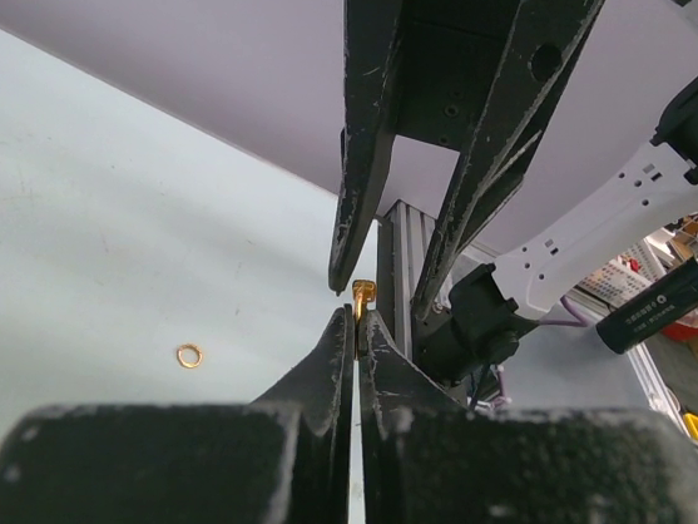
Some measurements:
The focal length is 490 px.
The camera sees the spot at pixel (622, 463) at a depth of 1.2 inches.
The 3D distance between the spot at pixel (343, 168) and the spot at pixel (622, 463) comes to 5.2 inches.
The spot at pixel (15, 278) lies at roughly 15.9 inches from the camera.
